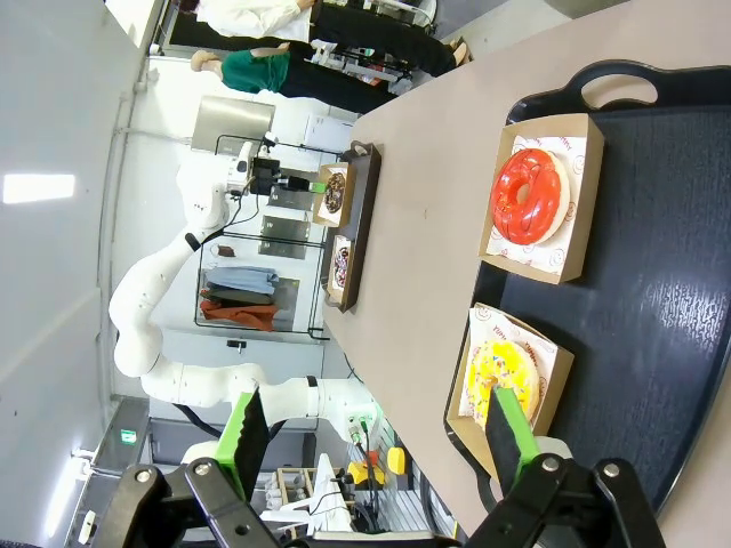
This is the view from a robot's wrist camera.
By my estimate, pixel (45, 202) is 2.22 meters from the camera.
The additional distance from the camera to pixel (222, 364), beyond pixel (71, 506), is 1.78 meters.
The camera is separated from pixel (166, 460) by 4.31 meters.
